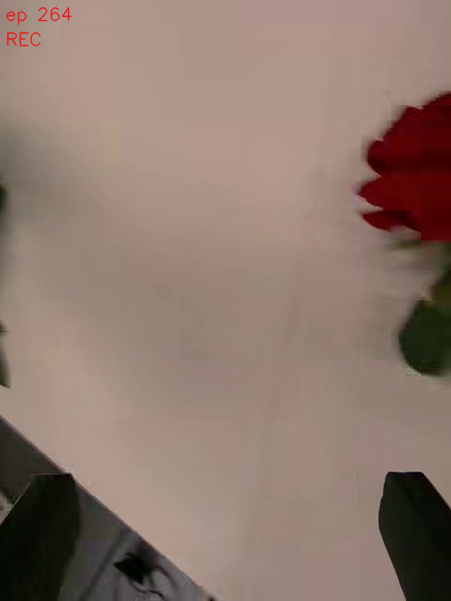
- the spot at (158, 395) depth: 0.370 metres
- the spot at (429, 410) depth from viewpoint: 0.224 metres
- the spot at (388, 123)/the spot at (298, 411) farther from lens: The spot at (298, 411)
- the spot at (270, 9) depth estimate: 0.237 metres
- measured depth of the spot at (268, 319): 0.279 metres
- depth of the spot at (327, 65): 0.223 metres
